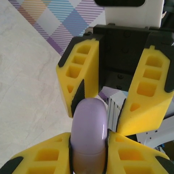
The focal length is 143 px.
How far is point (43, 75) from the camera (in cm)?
49.3
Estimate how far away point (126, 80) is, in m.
0.153
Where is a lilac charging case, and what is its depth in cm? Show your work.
Pixel: (89, 130)
Edges: (70, 134), (106, 137)
Size in pixels = √((106 − 70)² + (137 − 134)²) = 36 px
Actual size ≈ 1.9 cm
Depth = focal length × actual size ÷ size in pixels = 143 × 1.9 ÷ 36 = 7.5 cm
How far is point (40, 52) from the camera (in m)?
0.544
